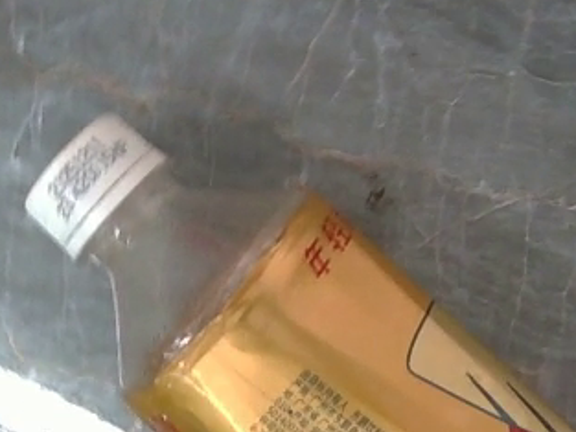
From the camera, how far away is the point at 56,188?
0.487 ft

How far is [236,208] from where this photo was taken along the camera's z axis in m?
0.194

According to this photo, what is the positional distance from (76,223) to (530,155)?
12.2cm

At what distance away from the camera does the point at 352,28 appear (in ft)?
0.636

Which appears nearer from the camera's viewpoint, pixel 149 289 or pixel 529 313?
pixel 149 289

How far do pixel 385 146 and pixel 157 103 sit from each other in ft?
0.204

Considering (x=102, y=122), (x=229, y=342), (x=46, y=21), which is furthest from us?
(x=46, y=21)

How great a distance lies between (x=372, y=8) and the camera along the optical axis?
0.194 meters

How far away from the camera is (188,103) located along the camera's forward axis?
0.193 metres

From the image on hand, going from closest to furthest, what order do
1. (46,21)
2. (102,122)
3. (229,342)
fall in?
(229,342)
(102,122)
(46,21)

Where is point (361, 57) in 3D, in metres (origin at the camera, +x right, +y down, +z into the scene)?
(0.019, -0.041, 0.195)

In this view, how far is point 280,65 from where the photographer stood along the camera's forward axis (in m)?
0.193

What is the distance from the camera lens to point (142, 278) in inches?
6.25

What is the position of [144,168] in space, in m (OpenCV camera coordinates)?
(-0.031, -0.010, 0.153)

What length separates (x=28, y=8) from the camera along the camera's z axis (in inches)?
7.38

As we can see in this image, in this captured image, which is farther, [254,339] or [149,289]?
[149,289]

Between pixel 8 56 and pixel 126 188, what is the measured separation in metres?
0.066

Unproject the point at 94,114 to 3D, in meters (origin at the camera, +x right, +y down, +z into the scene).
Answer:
(-0.052, -0.027, 0.191)

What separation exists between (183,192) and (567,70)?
10.8 cm

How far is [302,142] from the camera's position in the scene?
0.642 feet

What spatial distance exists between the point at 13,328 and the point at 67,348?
16mm

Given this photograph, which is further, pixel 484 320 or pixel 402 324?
pixel 484 320

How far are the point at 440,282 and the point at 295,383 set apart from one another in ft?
0.257
